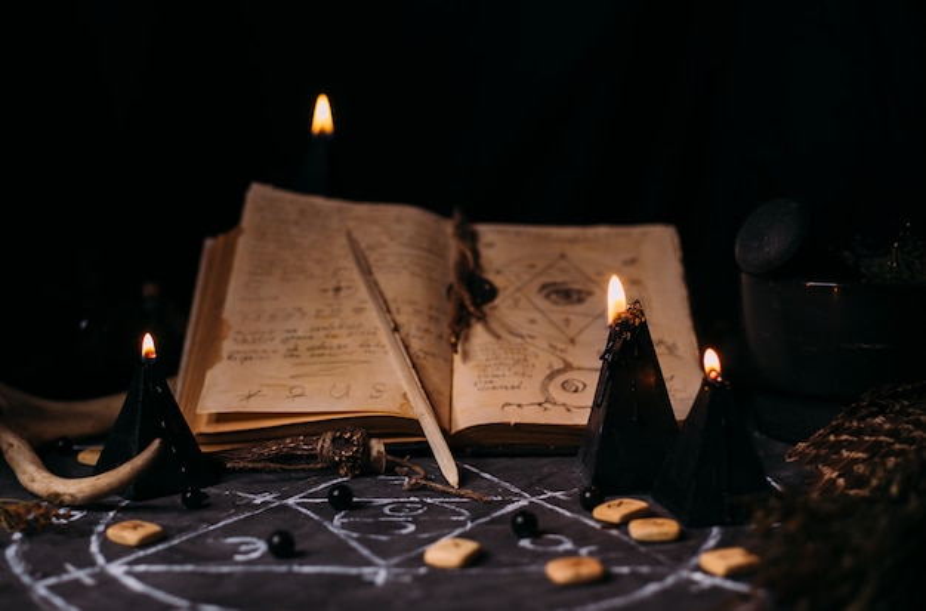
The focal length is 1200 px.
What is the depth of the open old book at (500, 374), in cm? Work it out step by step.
Opposite edges: (193, 312), (692, 318)
Physical size ≈ 31.2 cm
Apparent size = √((692 - 193)² + (318 - 312)²) = 499 px
Depth = focal length · physical size / apparent size = 1200 · 31.2 / 499 = 75.0 cm
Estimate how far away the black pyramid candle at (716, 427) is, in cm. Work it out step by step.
Opposite edges: (719, 356), (663, 507)
Physical size ≈ 7.5 cm
Apparent size = √((719 - 663)² + (507 - 356)²) = 161 px
Depth = focal length · physical size / apparent size = 1200 · 7.5 / 161 = 55.9 cm
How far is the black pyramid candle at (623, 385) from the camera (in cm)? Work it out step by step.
Opposite edges: (619, 280), (584, 491)
Physical size ≈ 10.8 cm
Apparent size = √((619 - 584)² + (491 - 280)²) = 214 px
Depth = focal length · physical size / apparent size = 1200 · 10.8 / 214 = 60.6 cm
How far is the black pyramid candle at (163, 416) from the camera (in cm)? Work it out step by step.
Opposite edges: (150, 332), (150, 499)
Physical size ≈ 8.6 cm
Apparent size = 499 - 332 = 167 px
Depth = focal length · physical size / apparent size = 1200 · 8.6 / 167 = 61.8 cm
